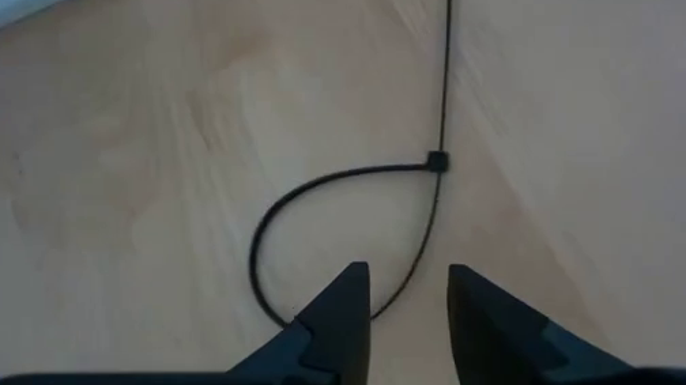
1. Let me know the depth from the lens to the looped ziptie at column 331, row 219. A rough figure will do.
The looped ziptie at column 331, row 219 lies at roughly 6 in from the camera.
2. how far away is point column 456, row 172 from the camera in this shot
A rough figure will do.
Measured from the camera, point column 456, row 172 is 6 in away.
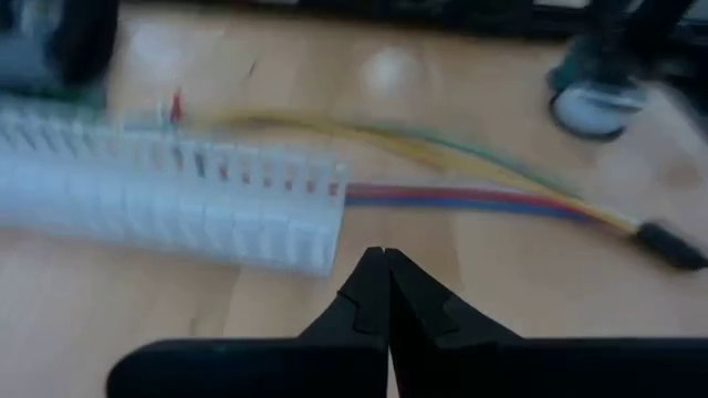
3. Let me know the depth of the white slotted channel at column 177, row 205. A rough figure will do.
The white slotted channel at column 177, row 205 lies at roughly 7 in from the camera.
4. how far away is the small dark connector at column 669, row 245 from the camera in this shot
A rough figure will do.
Measured from the camera, the small dark connector at column 669, row 245 is 9 in away.
